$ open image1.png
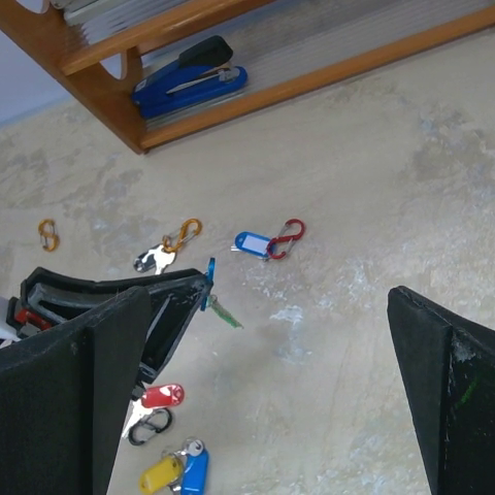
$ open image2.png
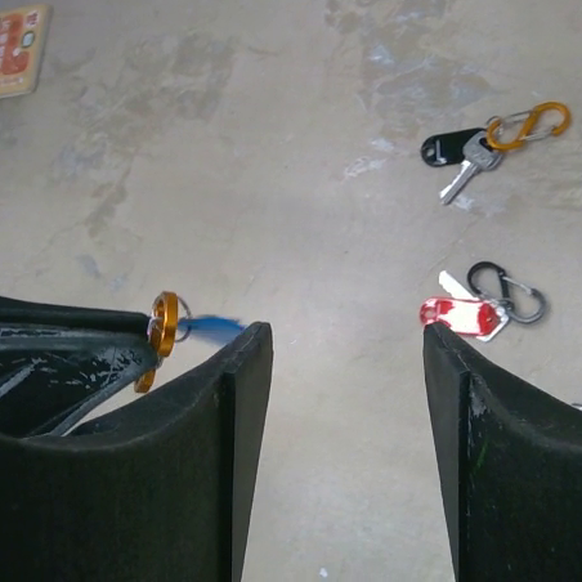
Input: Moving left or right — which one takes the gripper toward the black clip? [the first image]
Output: left
